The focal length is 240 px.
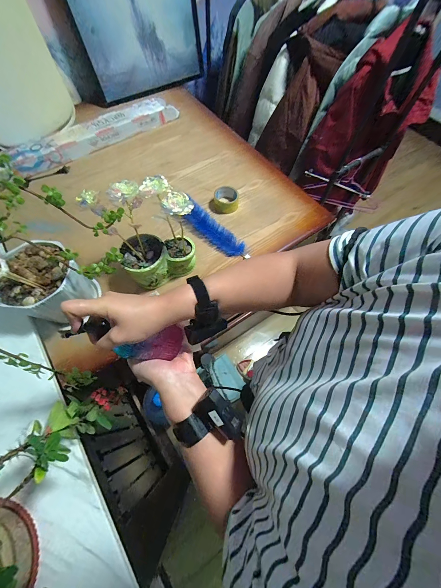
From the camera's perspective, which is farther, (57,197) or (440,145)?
(440,145)

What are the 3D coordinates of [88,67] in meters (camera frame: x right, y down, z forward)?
(-0.545, -0.938, 1.004)

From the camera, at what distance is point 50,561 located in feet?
1.364

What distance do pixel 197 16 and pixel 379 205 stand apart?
160.7cm

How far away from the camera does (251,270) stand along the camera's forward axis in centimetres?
38.0

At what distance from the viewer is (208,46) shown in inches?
48.21

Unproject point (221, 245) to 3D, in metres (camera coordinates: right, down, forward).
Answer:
(0.002, -0.158, 0.787)

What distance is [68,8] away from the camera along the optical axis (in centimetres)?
86.2

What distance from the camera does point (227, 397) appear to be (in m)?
1.311

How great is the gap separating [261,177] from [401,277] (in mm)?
788

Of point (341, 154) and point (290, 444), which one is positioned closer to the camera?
point (290, 444)

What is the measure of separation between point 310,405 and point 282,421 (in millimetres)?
43

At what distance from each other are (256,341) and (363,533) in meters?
1.377

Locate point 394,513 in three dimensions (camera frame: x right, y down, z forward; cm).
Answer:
(10.9, 13.8, 15.2)

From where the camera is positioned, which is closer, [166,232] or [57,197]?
[57,197]

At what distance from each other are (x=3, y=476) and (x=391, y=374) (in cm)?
66.2

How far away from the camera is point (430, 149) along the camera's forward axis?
76.59 inches

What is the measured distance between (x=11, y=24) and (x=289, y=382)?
1.222 metres

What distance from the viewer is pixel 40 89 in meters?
0.858

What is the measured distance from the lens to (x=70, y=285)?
1.838 ft

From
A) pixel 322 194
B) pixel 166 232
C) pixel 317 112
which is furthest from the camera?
pixel 322 194

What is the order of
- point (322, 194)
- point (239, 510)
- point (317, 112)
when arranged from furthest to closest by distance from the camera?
point (322, 194), point (317, 112), point (239, 510)

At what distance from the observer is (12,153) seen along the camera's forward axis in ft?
2.806
